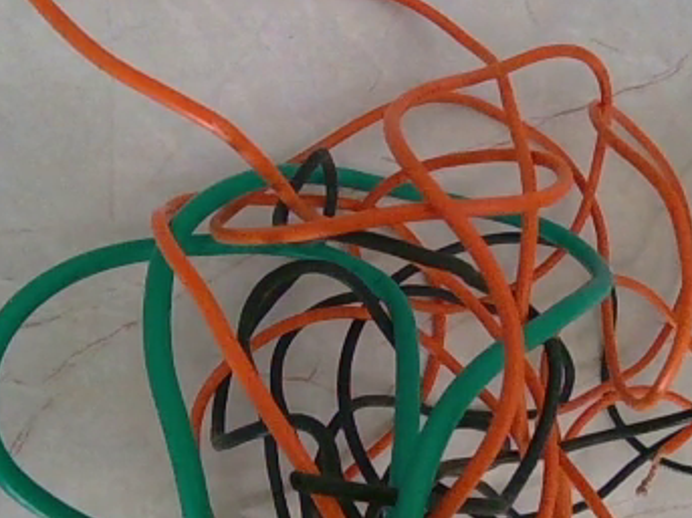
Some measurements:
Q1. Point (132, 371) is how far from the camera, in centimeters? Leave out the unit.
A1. 12

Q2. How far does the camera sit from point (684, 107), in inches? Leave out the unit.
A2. 6

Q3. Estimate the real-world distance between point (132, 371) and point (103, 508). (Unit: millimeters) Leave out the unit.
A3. 22

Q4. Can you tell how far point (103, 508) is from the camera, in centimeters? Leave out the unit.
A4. 12

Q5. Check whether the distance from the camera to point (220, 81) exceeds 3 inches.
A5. yes

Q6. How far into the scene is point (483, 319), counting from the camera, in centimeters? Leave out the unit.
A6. 13

